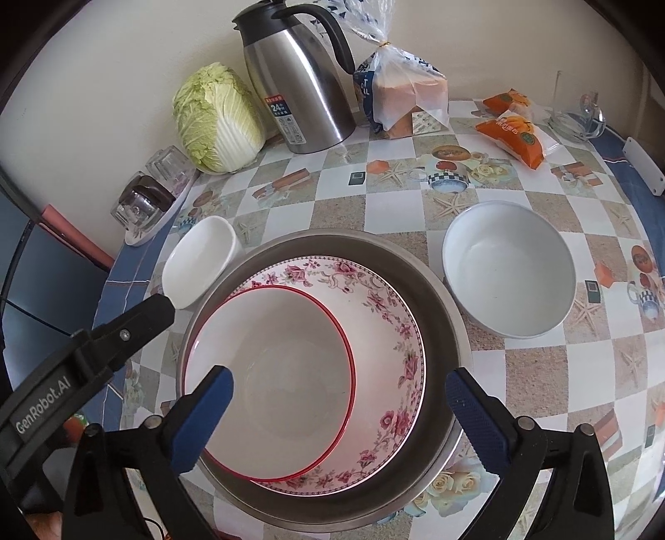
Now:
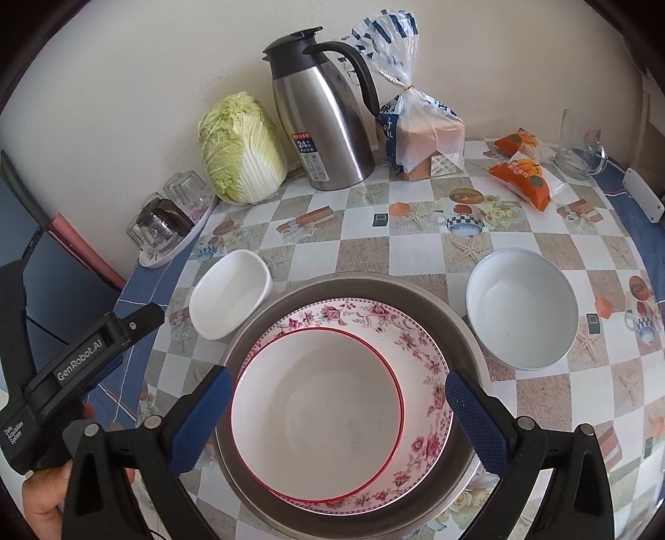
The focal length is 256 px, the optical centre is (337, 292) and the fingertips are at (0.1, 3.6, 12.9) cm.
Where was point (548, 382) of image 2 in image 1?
[542, 354]
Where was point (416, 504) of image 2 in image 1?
[383, 489]
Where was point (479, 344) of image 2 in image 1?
[458, 308]
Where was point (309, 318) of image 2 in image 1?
[273, 280]
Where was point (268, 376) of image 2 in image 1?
[224, 340]
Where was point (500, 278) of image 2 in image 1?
[485, 235]
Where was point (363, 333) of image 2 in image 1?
[327, 293]
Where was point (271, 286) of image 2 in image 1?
[238, 249]
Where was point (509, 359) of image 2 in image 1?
[497, 326]
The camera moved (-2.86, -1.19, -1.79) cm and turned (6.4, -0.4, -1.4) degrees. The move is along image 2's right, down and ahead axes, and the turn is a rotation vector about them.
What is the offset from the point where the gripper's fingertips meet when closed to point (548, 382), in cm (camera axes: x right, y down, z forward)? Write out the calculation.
Same point in image 1: (542, 354)
Lens distortion: too large to triangulate
Estimated depth ≈ 17.4 cm
Right of the camera ≈ 20.6 cm
Down from the camera ≈ 8.8 cm
From the fingertips = (right, down, depth) - fingertips = (20.6, 8.8, 17.4) - (0.1, 3.6, 12.9) = (20.5, 5.2, 4.5) cm
Would the fingertips close on that exact spot? no
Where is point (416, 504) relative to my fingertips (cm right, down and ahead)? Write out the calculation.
Same point in image 1: (383, 489)
Lens distortion: too large to triangulate
Estimated depth ≈ 12.3 cm
Right of the camera ≈ 5.4 cm
Down from the camera ≈ 14.5 cm
From the fingertips = (right, down, depth) - fingertips = (5.4, 14.5, 12.3) - (0.1, 3.6, 12.9) = (5.3, 10.9, -0.6) cm
Would the fingertips close on that exact spot? no
